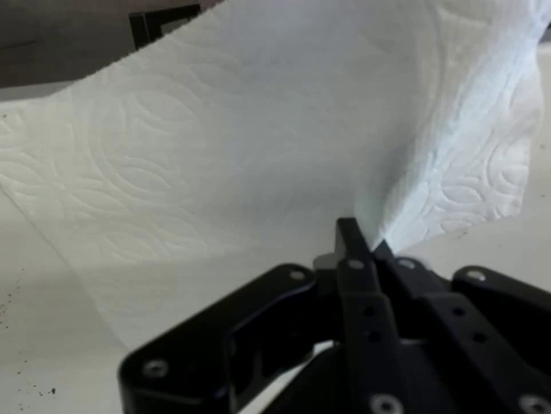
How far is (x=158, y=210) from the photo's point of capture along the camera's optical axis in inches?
6.62

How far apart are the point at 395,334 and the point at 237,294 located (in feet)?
0.138

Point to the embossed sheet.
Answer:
(229,144)

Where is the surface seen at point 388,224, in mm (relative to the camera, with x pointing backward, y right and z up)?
(-151, 41, -6)

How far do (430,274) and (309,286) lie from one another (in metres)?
0.037

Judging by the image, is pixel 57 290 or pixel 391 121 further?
pixel 57 290

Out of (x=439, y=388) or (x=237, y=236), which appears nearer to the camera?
(x=439, y=388)

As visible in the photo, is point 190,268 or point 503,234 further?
point 503,234

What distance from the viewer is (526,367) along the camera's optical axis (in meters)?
0.076

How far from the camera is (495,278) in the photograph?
0.386 ft

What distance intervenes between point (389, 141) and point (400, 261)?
4.3 centimetres

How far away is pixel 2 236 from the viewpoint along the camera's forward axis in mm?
214

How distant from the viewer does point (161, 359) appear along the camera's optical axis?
8.8cm

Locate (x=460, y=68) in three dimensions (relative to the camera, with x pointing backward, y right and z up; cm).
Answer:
(-13.3, 5.8, 4.4)

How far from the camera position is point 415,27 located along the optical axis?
12.9 centimetres

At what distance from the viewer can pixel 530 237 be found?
0.212m

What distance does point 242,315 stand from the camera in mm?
102

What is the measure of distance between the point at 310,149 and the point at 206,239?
0.058m
